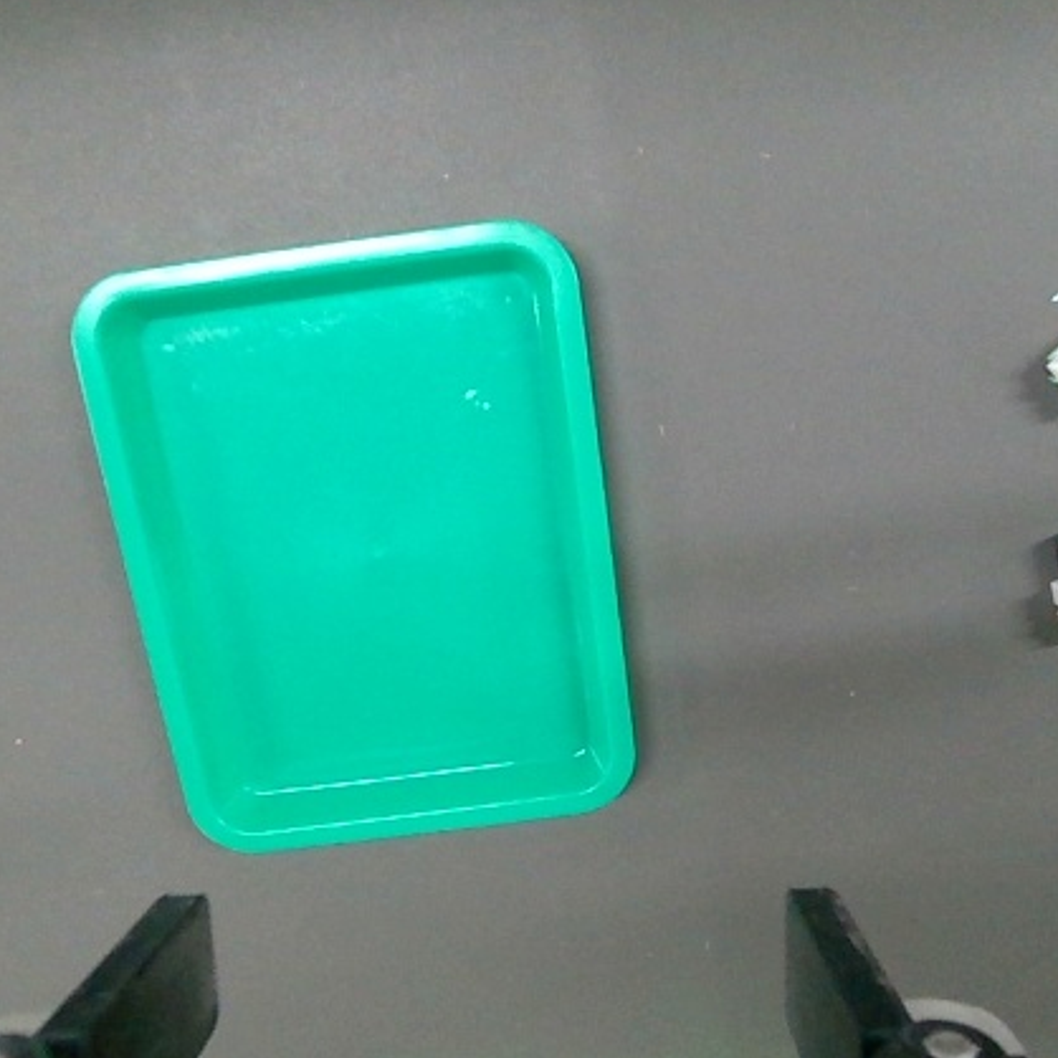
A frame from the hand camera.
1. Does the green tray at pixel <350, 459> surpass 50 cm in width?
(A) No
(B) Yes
A
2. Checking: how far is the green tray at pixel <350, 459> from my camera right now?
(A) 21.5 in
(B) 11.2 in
A
